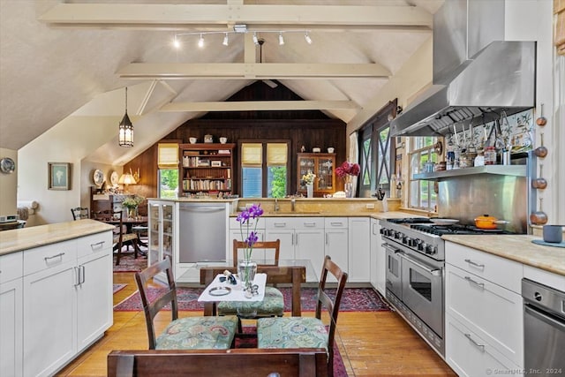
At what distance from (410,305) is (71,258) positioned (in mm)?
2572

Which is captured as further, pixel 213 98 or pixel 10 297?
pixel 213 98

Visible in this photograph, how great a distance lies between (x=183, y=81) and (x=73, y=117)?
8.36 ft

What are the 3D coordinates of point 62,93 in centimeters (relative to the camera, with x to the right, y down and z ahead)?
(-293, -127, 428)

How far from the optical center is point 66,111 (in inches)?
186

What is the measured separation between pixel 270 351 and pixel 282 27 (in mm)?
3436

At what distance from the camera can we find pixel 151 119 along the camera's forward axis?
7.33 metres

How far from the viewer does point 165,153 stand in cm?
863

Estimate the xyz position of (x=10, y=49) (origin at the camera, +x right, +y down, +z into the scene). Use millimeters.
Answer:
(-2690, -1369, 3178)

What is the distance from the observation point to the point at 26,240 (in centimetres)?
193

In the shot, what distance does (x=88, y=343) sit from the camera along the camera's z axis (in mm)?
2338

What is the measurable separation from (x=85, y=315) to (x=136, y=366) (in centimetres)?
201

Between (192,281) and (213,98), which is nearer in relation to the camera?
(192,281)

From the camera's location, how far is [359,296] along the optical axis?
12.3 feet

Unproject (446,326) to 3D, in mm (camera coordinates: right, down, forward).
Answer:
(1077, 905, 2115)

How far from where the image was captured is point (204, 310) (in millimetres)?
1902

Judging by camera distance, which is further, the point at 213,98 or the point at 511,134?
the point at 213,98

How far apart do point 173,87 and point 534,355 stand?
22.3 ft

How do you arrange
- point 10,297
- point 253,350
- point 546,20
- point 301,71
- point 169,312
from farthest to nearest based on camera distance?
point 301,71
point 169,312
point 546,20
point 10,297
point 253,350

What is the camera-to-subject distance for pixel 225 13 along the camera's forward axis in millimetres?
3211

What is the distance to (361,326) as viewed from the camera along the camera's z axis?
2.89 m

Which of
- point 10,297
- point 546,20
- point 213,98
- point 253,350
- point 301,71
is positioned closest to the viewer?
point 253,350

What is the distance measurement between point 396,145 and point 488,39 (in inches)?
98.0
